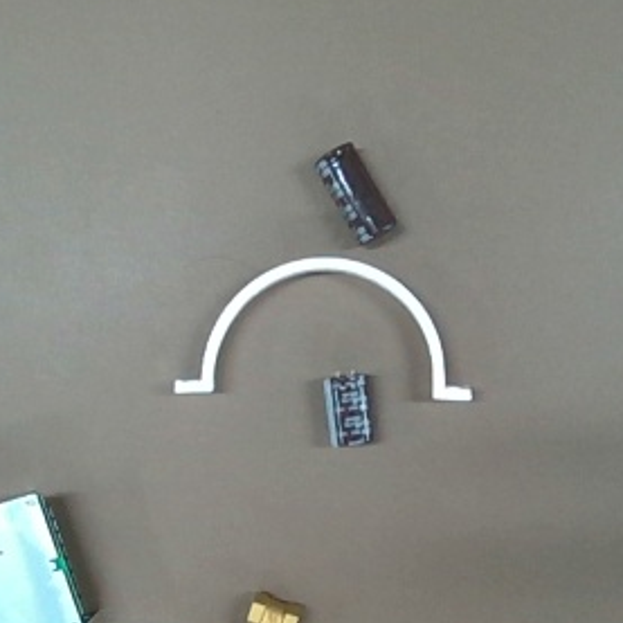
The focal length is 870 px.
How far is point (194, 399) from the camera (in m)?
0.604
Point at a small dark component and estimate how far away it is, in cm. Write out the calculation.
Pixel: (340, 172)
Edge pixels: (331, 151), (380, 236)
Size in the image = √((380 − 331)² + (236 − 151)²) = 98 px
Actual size ≈ 6.3 cm
Depth = focal length × actual size / size in the image = 870 × 6.3 / 98 = 55.9 cm
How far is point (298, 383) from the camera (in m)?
0.604
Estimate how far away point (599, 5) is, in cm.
57.6
